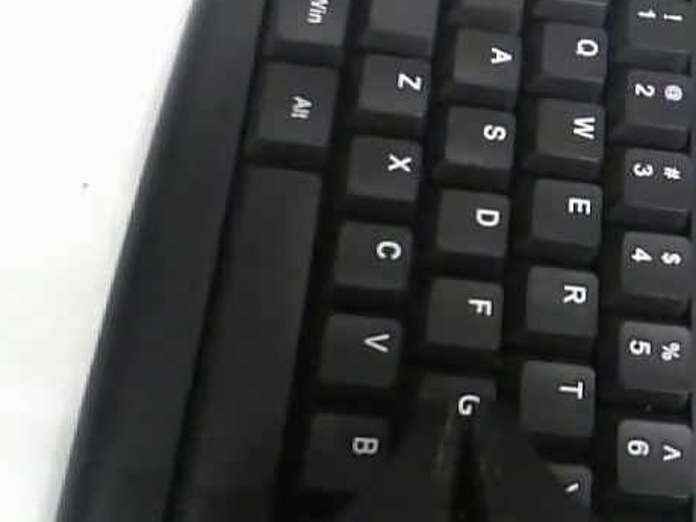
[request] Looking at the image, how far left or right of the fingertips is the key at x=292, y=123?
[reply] left: 3.4 cm
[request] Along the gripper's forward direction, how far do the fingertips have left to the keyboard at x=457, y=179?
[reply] 5.0 cm
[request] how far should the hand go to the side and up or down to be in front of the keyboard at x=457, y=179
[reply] left: 0.0 cm, then up: 4.1 cm
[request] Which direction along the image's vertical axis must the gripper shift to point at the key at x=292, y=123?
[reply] up
